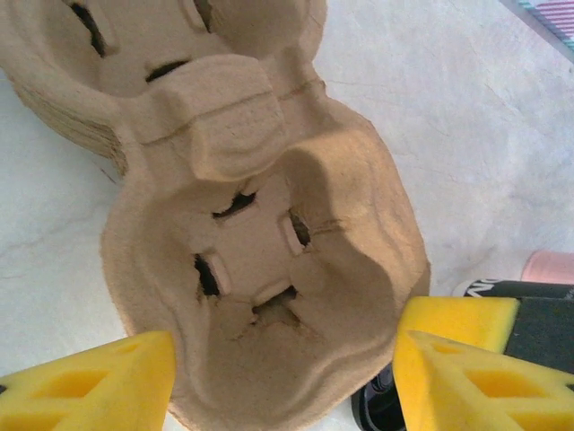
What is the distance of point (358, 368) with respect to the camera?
0.453 ft

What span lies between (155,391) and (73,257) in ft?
0.38

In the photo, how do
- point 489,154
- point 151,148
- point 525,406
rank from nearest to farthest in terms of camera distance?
1. point 525,406
2. point 151,148
3. point 489,154

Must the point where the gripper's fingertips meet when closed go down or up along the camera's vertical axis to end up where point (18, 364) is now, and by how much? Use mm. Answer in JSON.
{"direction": "down", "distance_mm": 32}

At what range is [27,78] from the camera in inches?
3.71

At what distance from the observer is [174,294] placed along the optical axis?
0.11 metres

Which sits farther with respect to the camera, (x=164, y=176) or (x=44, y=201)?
(x=44, y=201)

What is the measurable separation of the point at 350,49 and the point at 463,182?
0.16m

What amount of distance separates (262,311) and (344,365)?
41mm

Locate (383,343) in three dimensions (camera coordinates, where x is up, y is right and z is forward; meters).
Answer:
(-0.051, 0.040, 0.140)

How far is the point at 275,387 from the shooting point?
131mm

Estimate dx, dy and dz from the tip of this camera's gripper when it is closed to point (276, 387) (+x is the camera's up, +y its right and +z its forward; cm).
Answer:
(-2.9, -0.3, 3.8)

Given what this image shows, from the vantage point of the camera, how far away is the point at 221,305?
140 millimetres

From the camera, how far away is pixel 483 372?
0.228ft

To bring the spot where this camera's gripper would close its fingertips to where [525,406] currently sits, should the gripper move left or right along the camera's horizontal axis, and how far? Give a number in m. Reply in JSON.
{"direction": "right", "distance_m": 0.039}

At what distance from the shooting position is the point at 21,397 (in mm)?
60

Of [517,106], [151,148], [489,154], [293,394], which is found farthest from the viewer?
[517,106]

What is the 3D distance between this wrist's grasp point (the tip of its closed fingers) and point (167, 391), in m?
0.03

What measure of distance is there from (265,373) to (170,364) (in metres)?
0.05

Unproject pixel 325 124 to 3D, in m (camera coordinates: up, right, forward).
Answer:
(0.036, 0.017, 0.138)

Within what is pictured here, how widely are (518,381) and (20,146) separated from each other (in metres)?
0.20

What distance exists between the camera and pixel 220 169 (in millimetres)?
110

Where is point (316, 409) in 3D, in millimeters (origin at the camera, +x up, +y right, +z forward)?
(-72, 13, 132)

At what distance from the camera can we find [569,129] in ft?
1.40

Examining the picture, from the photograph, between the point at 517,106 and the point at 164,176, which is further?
the point at 517,106

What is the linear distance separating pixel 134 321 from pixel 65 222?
9.6 centimetres

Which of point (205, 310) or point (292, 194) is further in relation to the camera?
point (292, 194)
